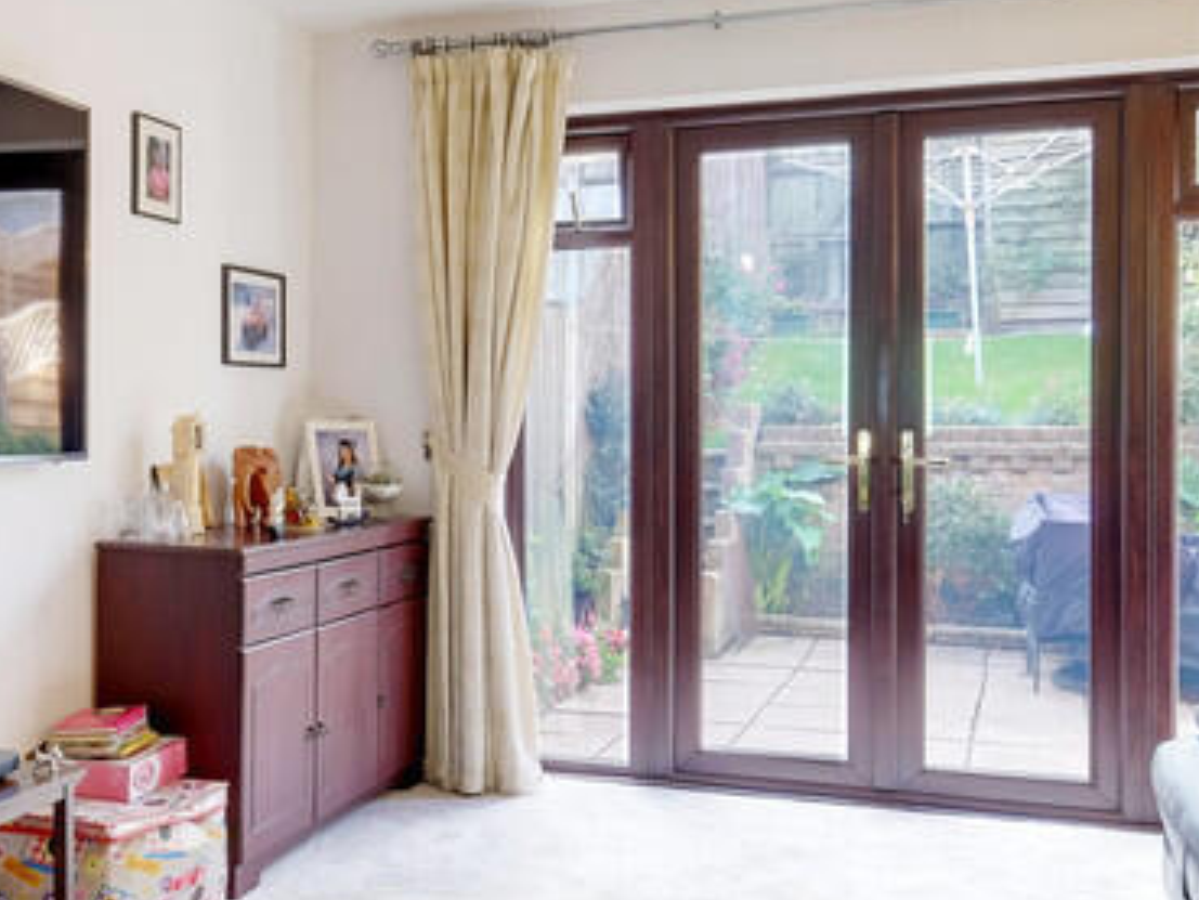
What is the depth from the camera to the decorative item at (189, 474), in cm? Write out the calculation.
Edge pixels: (183, 413), (191, 535)
True size parallel to the image plane ≈ 32.8 cm
Size in pixels = √((191 - 183)² + (535 - 413)²) = 122 px
Focal length ≈ 1390 px
Distance from the camera = focal length · true size / size in pixels = 1390 · 32.8 / 122 = 373.7 cm
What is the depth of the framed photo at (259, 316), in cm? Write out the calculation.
Edge pixels: (255, 268), (255, 368)
True size parallel to the image plane ≈ 30.5 cm
Size in pixels = 368 - 268 = 100 px
Distance from the camera = focal length · true size / size in pixels = 1390 · 30.5 / 100 = 423.9 cm
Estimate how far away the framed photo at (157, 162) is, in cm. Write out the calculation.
Edge pixels: (157, 116), (156, 222)
True size parallel to the image plane ≈ 28.5 cm
Size in pixels = √((157 - 156)² + (222 - 116)²) = 106 px
Distance from the camera = focal length · true size / size in pixels = 1390 · 28.5 / 106 = 373.7 cm
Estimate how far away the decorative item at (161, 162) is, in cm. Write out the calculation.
Edge pixels: (158, 116), (157, 222)
True size parallel to the image plane ≈ 28.5 cm
Size in pixels = √((158 - 157)² + (222 - 116)²) = 106 px
Distance from the camera = focal length · true size / size in pixels = 1390 · 28.5 / 106 = 373.7 cm
